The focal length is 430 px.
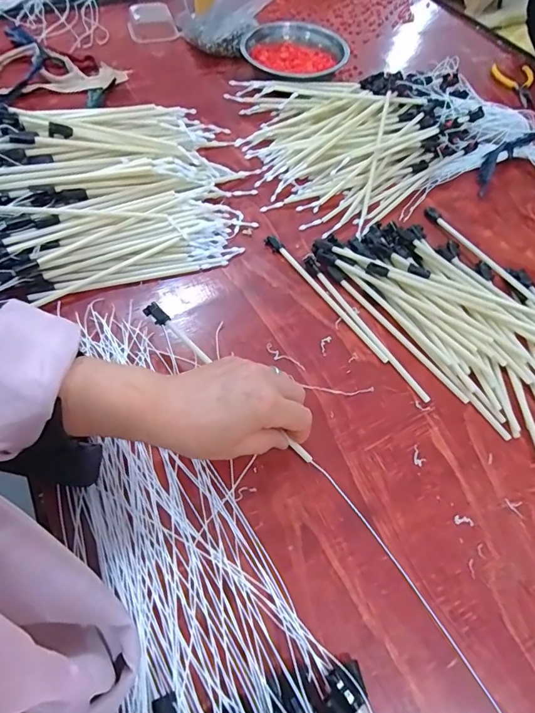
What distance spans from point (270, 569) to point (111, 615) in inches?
5.83

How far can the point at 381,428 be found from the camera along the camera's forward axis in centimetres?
39.1

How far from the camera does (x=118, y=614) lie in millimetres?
203

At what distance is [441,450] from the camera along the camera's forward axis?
38.1 cm

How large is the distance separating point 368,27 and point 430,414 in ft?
2.659

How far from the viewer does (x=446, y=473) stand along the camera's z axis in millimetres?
371

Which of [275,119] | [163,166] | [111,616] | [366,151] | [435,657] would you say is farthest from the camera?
[275,119]

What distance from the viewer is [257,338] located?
433 millimetres

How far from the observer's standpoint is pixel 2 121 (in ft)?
1.448

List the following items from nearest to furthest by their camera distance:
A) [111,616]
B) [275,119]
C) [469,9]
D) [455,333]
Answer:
[111,616], [455,333], [275,119], [469,9]

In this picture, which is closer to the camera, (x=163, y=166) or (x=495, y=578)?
(x=495, y=578)

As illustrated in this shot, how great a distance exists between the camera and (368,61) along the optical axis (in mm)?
773

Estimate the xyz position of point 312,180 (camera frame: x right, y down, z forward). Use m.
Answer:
(0.058, -0.225, 0.552)

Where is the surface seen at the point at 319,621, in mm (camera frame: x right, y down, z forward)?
(37, 190, 309)

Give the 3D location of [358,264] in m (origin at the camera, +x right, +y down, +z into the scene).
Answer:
(0.100, -0.101, 0.473)

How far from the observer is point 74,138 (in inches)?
18.27

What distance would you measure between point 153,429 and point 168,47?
75.7 cm

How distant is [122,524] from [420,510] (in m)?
0.238

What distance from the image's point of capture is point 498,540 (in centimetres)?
34.4

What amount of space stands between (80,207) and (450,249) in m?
0.414

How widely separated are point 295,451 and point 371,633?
0.140 metres

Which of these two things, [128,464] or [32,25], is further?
[32,25]

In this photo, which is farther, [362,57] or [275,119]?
[362,57]
